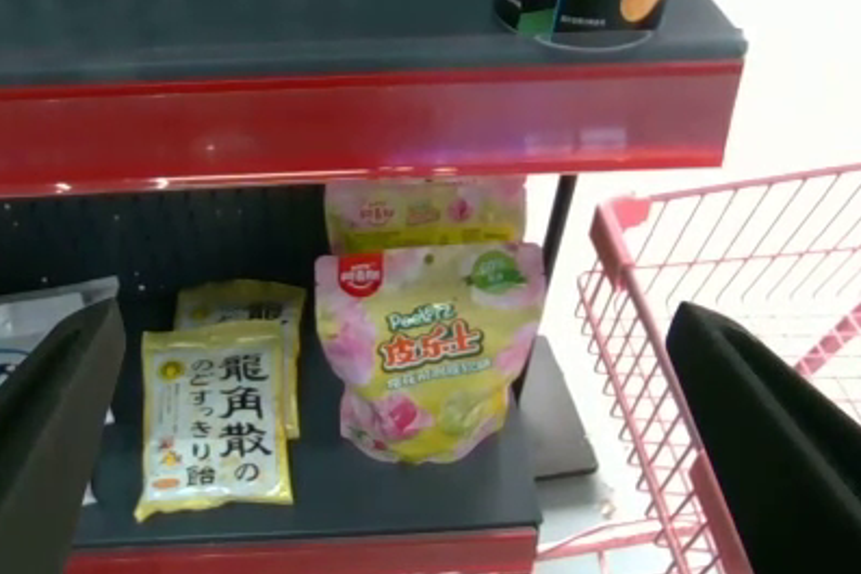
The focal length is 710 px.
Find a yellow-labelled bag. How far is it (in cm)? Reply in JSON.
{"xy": [213, 367], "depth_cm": 65.2}
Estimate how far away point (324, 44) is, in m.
0.271
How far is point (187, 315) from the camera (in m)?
0.712
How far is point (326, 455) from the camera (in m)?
0.651
